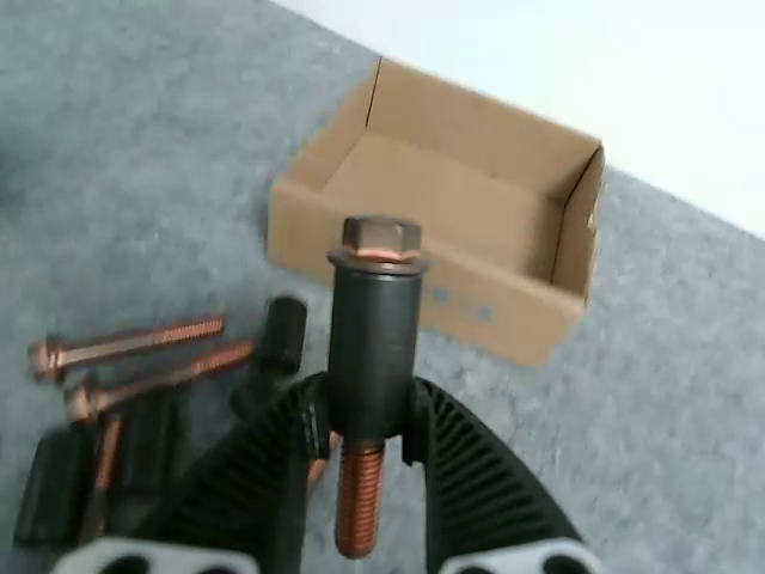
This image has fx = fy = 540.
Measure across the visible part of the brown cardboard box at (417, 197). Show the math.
True size ≈ 15.1 cm
Edges: (300, 152), (591, 264)
Size in pixels = √((591 − 300)² + (264 − 152)²) = 312 px
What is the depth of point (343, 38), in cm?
45.3
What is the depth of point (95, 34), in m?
0.377
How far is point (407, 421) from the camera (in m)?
0.116
